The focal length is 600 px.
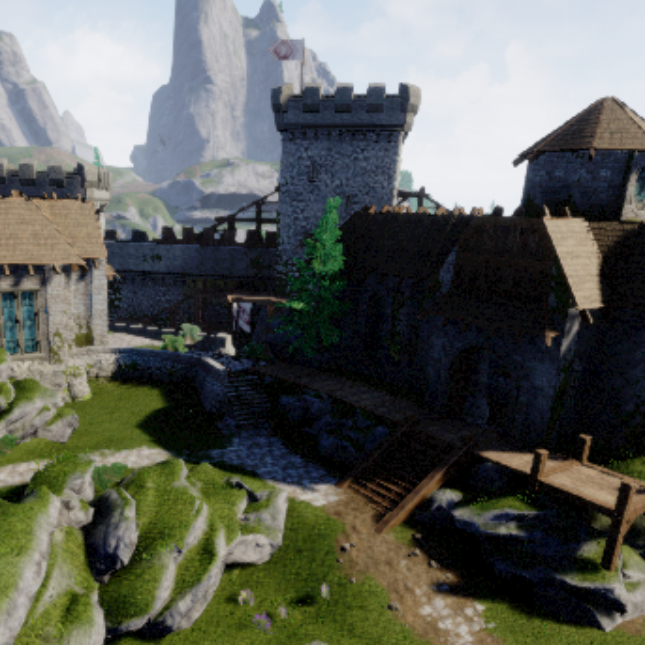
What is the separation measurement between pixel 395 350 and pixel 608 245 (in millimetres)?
11743

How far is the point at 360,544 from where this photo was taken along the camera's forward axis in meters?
21.7

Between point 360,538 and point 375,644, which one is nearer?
point 375,644

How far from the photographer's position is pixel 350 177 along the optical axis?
53.5m

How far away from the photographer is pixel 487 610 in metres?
20.4

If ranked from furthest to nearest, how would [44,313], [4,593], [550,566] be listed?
[44,313] > [550,566] > [4,593]

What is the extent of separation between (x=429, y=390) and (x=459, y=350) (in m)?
2.71

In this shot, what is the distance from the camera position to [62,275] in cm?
3171

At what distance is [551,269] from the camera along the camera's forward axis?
81.9ft

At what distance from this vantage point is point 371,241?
36.8m

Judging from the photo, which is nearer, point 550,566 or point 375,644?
point 375,644

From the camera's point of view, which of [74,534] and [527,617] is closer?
[74,534]

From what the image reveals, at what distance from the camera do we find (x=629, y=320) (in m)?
26.0

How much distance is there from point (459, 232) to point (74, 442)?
72.2 ft

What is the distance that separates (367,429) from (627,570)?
10883 mm

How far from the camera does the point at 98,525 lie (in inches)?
747

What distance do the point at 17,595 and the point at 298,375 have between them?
21508 millimetres

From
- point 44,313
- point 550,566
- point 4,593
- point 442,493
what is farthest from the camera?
point 44,313

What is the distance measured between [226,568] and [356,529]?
202 inches

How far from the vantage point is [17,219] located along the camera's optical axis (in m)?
30.8

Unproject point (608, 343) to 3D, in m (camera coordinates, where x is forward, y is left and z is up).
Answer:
(26.56, -11.46, -1.08)

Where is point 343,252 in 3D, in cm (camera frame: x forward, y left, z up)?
(3791, -101, 398)

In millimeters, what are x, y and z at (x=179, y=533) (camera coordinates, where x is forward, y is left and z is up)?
(19258, 4871, -7185)
